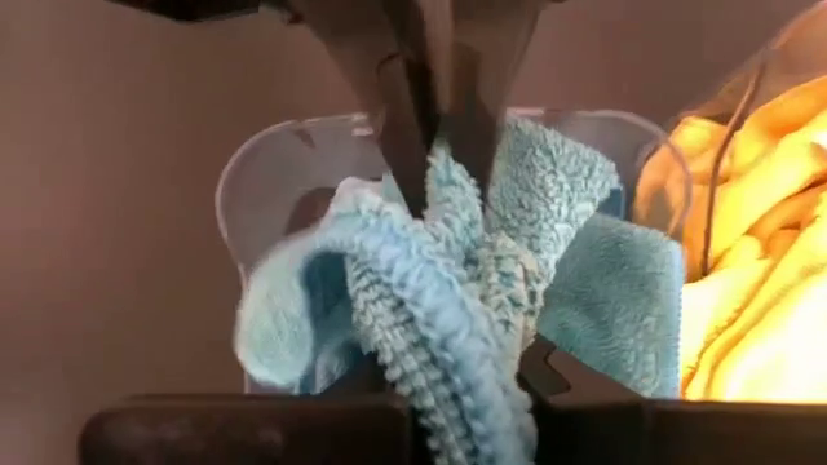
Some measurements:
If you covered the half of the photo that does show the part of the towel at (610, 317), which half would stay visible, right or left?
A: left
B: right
A
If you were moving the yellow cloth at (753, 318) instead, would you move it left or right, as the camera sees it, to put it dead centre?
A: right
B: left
B
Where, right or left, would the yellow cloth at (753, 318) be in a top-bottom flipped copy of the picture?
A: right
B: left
A
